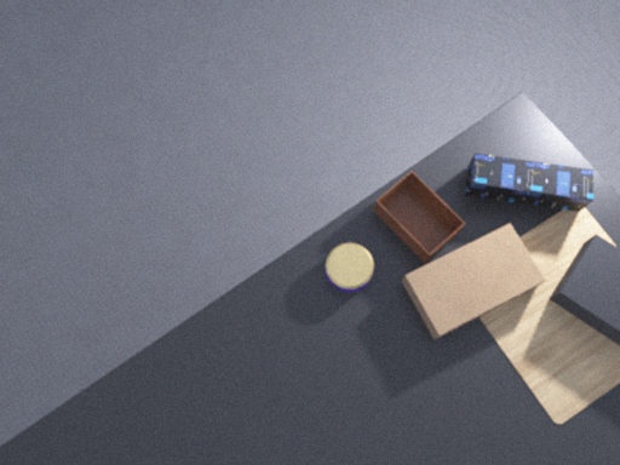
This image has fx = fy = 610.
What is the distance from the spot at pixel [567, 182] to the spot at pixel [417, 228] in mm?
281
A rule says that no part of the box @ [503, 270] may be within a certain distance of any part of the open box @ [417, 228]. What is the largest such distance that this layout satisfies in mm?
11
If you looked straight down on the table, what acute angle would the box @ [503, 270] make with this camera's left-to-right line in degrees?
27
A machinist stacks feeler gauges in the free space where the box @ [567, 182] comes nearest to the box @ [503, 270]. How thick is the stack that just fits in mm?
60
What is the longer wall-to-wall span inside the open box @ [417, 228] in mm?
134
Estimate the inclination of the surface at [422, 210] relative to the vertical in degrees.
90
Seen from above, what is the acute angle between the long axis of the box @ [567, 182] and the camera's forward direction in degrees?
81
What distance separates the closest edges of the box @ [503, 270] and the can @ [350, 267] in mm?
56
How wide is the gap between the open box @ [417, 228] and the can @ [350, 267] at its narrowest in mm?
71
